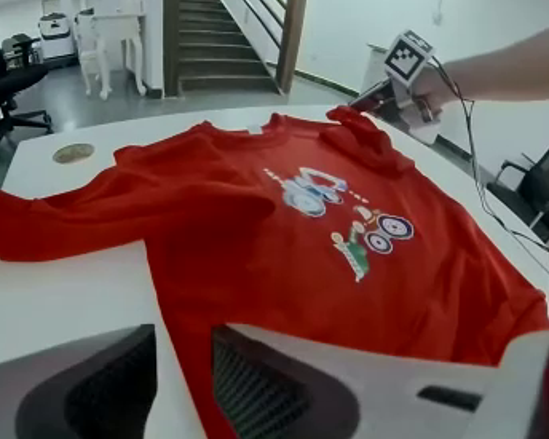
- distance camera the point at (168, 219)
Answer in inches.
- 6.3in
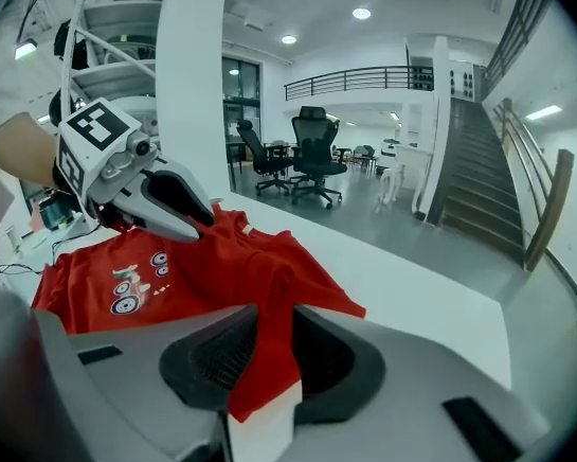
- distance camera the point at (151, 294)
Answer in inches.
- 6.3in
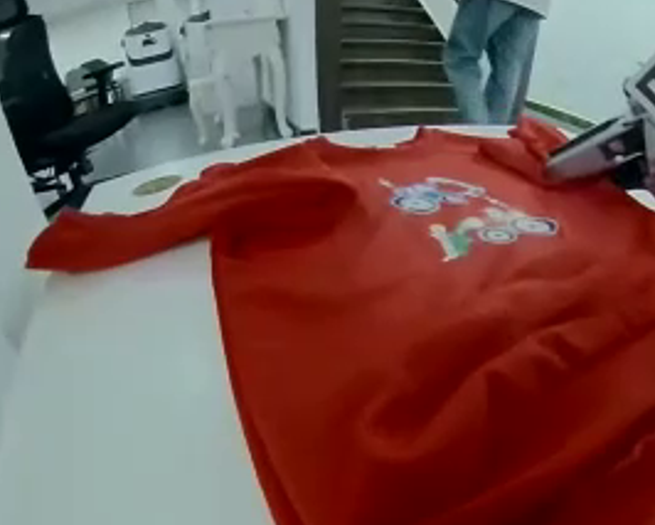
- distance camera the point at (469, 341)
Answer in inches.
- 5.8in
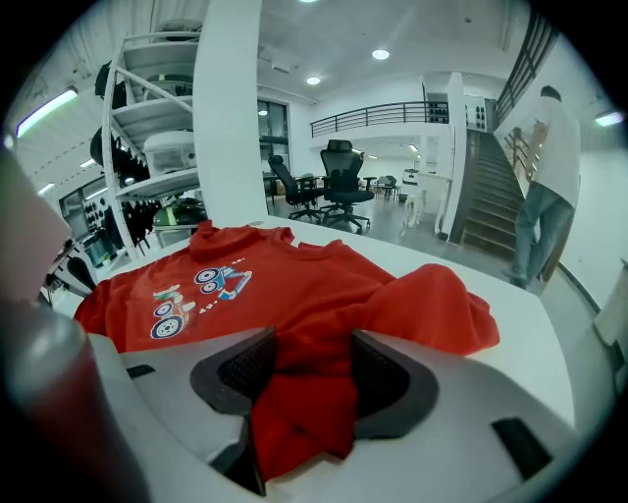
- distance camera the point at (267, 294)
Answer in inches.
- 6.5in
